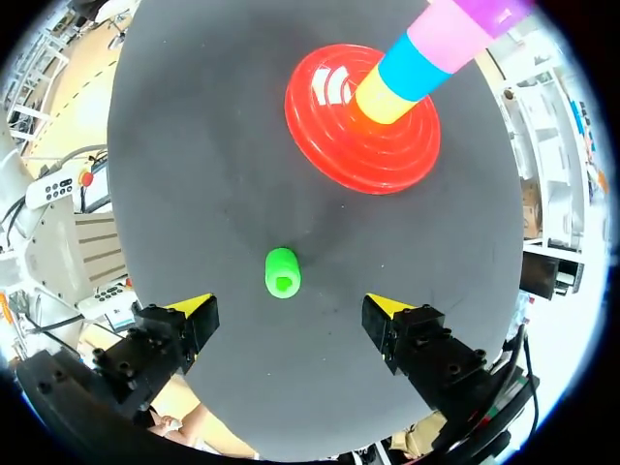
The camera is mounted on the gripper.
Operator: Need the camera-distance difference: point (320, 370) minus point (334, 167). Report lengths in cm. Digits only.
Robot: 3.7
Operator: Need the camera-distance difference: point (304, 101) minus the green cylinder near (282, 272). Report lengths in cm. Digits only.
Robot: 2.3
Operator: Tell me if point (287, 144) is beyond 42 centimeters from the camera. Return a boolean.
Robot: False
